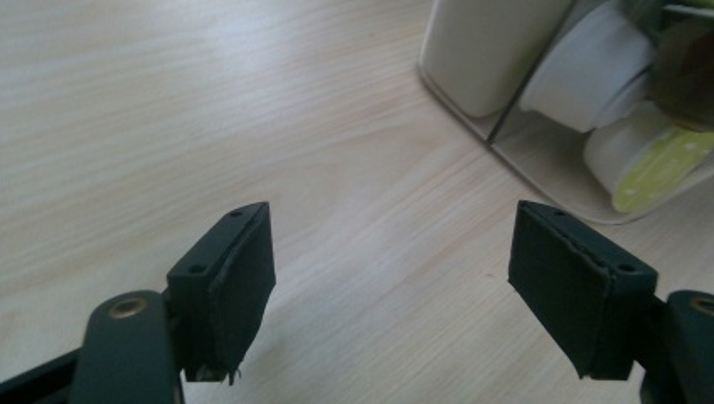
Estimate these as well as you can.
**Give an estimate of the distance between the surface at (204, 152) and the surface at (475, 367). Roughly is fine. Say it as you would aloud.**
fifteen centimetres

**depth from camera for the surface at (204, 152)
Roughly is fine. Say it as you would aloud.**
seventeen centimetres

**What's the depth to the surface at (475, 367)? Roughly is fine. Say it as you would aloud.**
thirteen centimetres

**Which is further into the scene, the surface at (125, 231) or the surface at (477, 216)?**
the surface at (477, 216)

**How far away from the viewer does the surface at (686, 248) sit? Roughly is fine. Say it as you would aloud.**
eighteen centimetres

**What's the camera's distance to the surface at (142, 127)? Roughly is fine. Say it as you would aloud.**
seventeen centimetres

